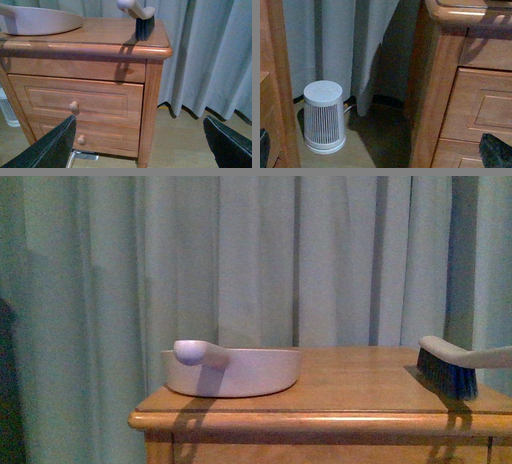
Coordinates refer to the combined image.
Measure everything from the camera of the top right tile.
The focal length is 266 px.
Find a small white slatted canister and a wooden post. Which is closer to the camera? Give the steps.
Small white slatted canister: at (323, 124), depth: about 77.5 cm
Wooden post: at (274, 54), depth: about 39.8 cm
Depths: 39.8 < 77.5
Closer: wooden post
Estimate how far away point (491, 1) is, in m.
0.380
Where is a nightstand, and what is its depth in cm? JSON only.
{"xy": [483, 95], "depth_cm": 42.2}
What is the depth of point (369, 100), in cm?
89.0
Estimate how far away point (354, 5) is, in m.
0.778
